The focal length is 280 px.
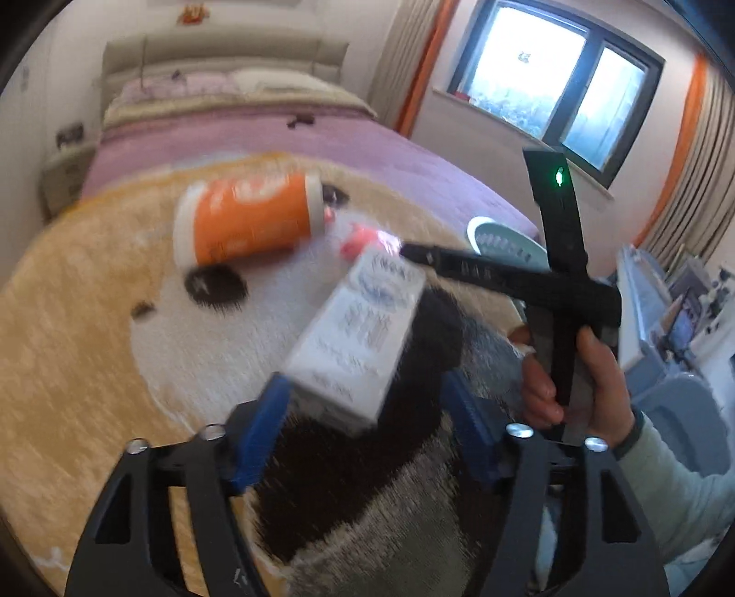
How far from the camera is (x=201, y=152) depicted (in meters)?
0.76

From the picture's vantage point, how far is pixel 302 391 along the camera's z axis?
135 millimetres

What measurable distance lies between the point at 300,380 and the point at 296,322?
75mm

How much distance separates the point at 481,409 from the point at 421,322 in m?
0.15

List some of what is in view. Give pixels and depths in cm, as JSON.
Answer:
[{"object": "white milk carton", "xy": [359, 340], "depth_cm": 15.8}, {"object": "cup", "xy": [248, 221], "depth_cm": 17.9}]

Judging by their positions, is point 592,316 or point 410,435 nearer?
point 592,316

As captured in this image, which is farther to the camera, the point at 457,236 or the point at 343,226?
the point at 457,236

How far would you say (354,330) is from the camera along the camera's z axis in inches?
6.36

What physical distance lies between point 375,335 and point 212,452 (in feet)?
0.38

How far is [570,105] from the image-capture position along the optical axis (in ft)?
3.97

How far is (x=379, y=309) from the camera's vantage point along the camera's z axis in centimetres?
18.0

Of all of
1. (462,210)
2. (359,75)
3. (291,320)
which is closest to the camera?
(291,320)

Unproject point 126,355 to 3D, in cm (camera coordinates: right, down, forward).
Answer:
(-16.2, 3.4, 13.6)

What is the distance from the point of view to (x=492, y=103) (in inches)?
65.22

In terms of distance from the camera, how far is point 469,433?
0.08m

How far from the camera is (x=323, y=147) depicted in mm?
1010

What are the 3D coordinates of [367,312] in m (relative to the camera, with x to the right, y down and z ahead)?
(0.000, 0.005, 0.174)

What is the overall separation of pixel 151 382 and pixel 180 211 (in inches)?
5.05
